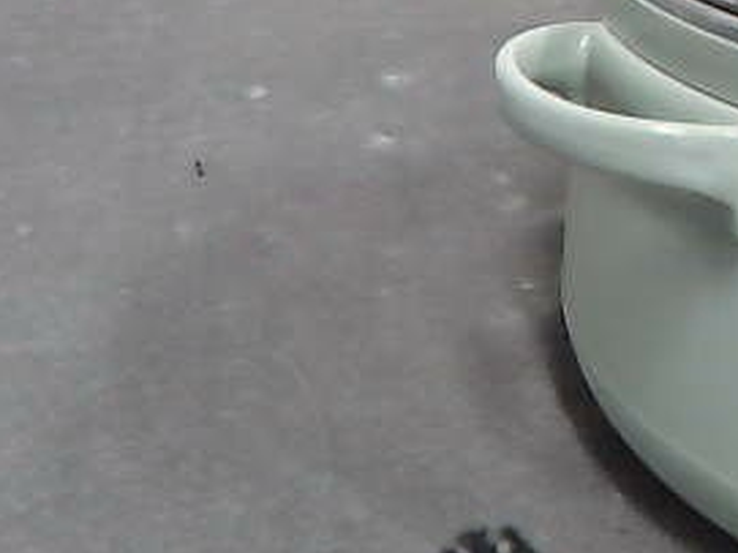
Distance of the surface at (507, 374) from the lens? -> 14.7 in
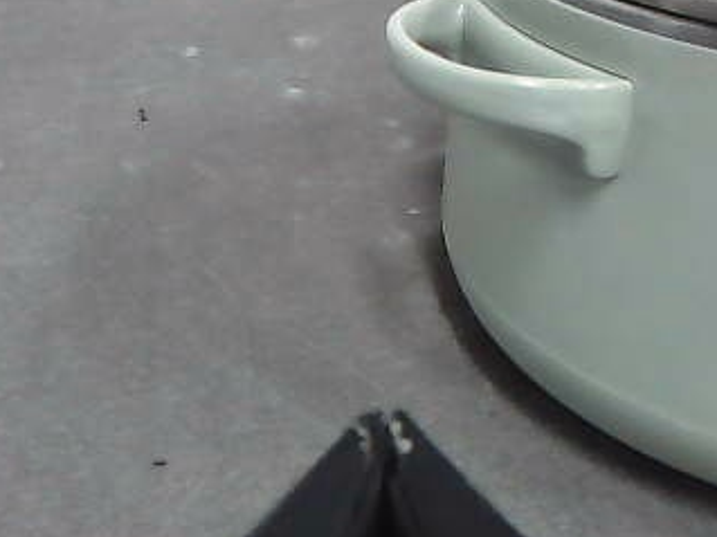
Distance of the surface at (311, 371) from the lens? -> 13.2 in
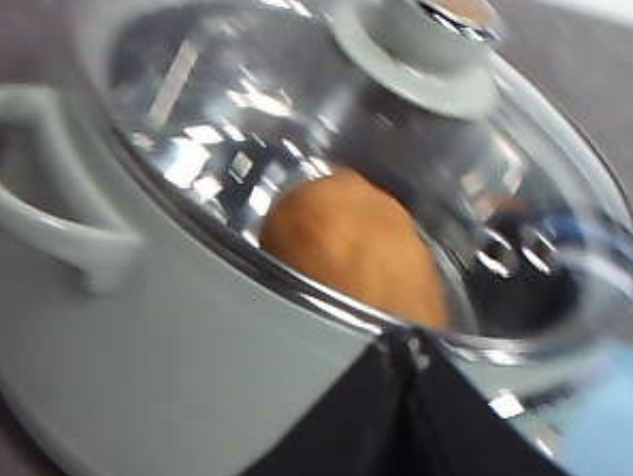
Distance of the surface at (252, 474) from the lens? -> 3.7 in
